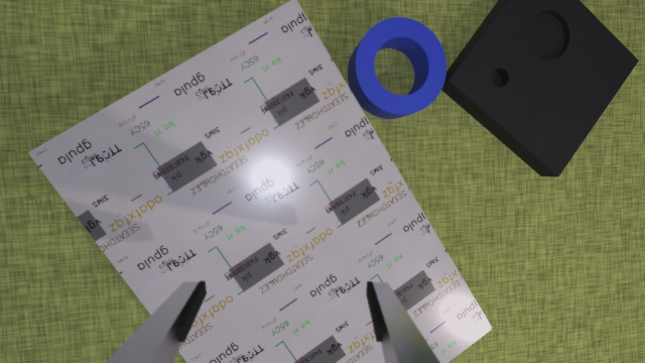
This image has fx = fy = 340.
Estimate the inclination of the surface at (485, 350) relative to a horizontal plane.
about 0 deg
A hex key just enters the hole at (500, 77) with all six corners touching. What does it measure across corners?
about 11 mm
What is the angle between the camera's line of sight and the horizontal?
about 80 deg
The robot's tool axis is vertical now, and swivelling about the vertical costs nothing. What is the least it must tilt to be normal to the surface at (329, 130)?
about 0 deg
